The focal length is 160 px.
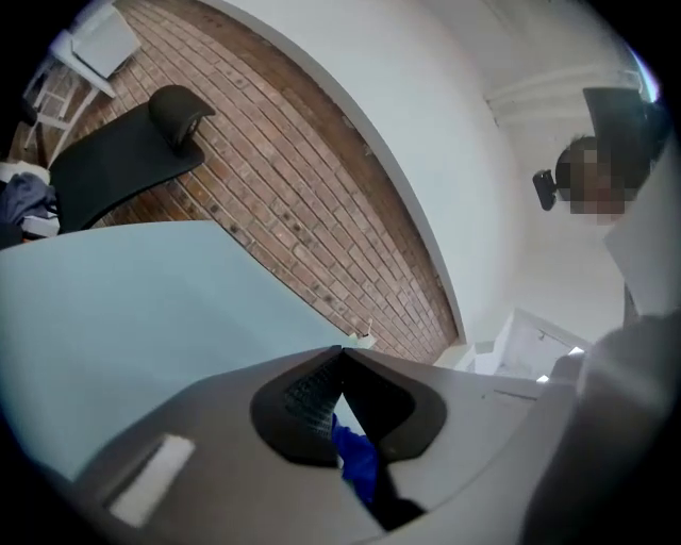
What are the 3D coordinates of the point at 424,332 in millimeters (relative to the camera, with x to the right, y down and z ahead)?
(676, 502, 1168)

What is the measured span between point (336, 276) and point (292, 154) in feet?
1.789

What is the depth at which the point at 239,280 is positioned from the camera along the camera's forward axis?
0.387 m

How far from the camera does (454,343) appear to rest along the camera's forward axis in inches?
57.93

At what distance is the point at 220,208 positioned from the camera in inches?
19.41

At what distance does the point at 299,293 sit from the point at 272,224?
0.313 meters

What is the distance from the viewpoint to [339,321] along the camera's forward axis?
32.37 inches

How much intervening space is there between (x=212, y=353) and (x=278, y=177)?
597 millimetres

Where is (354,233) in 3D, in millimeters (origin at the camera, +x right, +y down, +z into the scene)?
(66, -167, 715)

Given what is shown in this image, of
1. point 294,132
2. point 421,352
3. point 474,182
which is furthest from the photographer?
point 421,352

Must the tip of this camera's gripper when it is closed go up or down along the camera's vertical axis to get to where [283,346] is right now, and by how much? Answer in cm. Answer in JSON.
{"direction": "down", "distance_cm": 12.0}

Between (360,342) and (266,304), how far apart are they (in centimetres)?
59.5

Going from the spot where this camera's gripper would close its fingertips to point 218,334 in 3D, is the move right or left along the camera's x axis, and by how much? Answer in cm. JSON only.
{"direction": "left", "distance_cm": 19.9}

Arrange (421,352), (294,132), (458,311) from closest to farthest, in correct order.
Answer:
(294,132) < (458,311) < (421,352)

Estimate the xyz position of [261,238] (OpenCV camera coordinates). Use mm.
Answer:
(-304, -122, 579)

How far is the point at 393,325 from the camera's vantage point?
98.7cm

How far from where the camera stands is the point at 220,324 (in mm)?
229

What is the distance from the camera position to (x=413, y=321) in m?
1.064

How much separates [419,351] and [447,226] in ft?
3.562

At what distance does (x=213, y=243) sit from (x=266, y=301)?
0.230 metres

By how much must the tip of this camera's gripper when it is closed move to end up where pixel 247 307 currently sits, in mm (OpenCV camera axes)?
(-221, 31, 226)

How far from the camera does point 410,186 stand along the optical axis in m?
0.599

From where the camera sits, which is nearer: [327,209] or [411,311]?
[327,209]

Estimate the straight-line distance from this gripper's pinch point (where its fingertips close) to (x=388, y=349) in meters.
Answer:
1.127

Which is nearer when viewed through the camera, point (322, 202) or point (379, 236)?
point (322, 202)

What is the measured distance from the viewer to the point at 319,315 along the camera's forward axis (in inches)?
29.42

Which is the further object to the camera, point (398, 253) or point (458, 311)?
point (458, 311)
